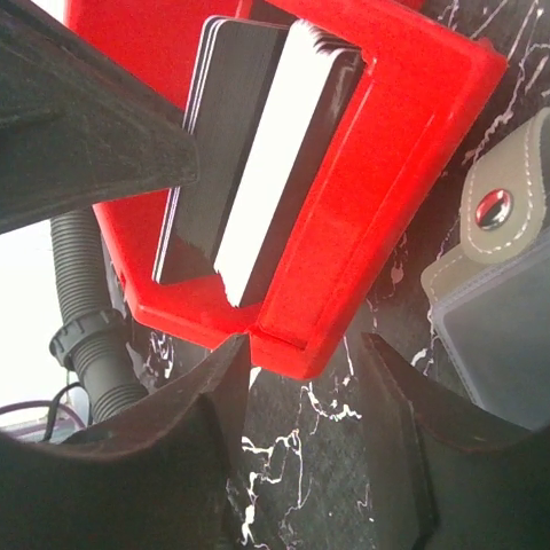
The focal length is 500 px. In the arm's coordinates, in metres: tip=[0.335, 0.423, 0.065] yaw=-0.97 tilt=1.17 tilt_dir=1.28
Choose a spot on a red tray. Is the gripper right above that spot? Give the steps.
Red tray: at (431, 77)
Where the gripper would land: (408, 328)
Error right in the image ≈ 0.046 m
Error up in the image ≈ 0.065 m
Image right, in the arm's axes = (cos(yaw), sin(yaw)) = (cos(-0.97), sin(-0.97)) = (0.565, -0.825)
Image up, in the arm's axes = (-sin(yaw), cos(yaw)) = (0.825, 0.565)
Move = error right × image right + error up × image up = 0.046 × (0.565, -0.825) + 0.065 × (0.825, 0.565) = (0.080, -0.001) m
Goal = tip + move = (0.335, 0.423) + (0.080, -0.001) = (0.415, 0.422) m
Length of the move = √(0.080² + (-0.001)²) = 0.080 m
Lined up (within 0.02 m)? 0.080 ≥ 0.02, so no
